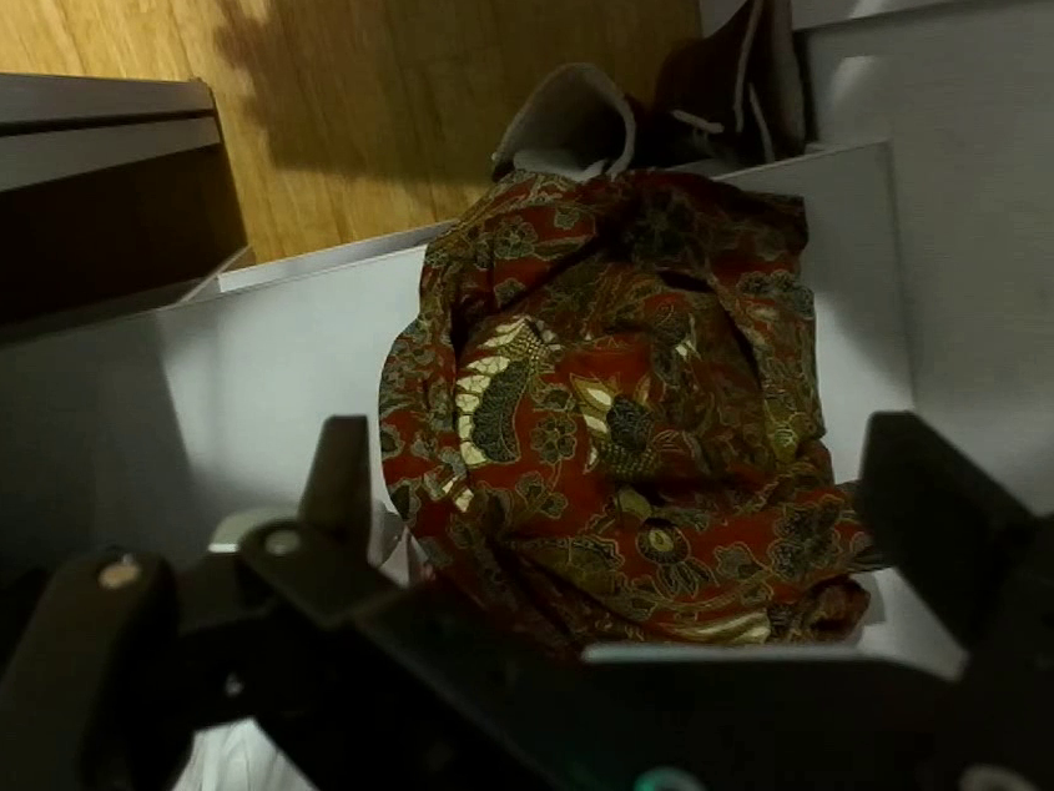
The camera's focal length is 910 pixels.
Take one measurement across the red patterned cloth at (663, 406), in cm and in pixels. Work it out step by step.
True span: about 30.8 cm
Endpoints: (382, 416), (817, 401)
Span in pixels = sqrt((817 - 382)^2 + (416 - 401)^2) = 435 px
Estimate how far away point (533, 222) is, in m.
0.820
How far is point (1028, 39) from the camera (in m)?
0.605
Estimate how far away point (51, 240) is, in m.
1.186
